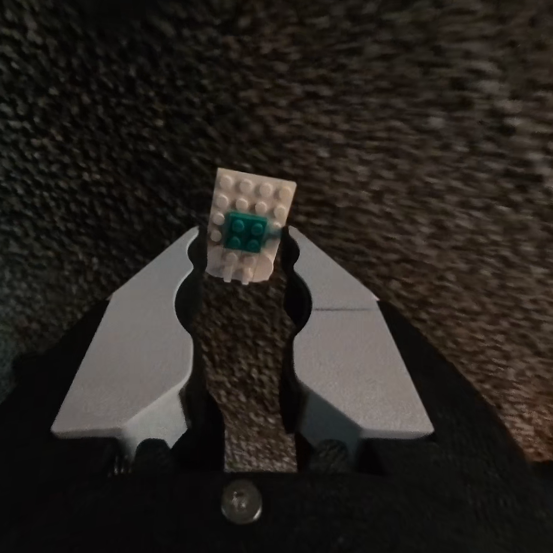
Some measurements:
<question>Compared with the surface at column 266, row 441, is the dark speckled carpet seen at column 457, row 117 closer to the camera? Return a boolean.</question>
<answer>true</answer>
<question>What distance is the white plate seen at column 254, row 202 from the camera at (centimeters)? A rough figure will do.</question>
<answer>It's about 14 centimeters away.</answer>
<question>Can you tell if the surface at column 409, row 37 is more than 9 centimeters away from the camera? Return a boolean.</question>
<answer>true</answer>
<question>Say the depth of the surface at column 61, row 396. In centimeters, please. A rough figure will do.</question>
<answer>Estimated at 7 centimeters.</answer>
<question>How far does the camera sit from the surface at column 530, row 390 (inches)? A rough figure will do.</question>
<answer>Approximately 10 inches.</answer>
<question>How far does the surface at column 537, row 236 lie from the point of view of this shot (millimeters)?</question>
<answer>The depth is 193 millimeters.</answer>
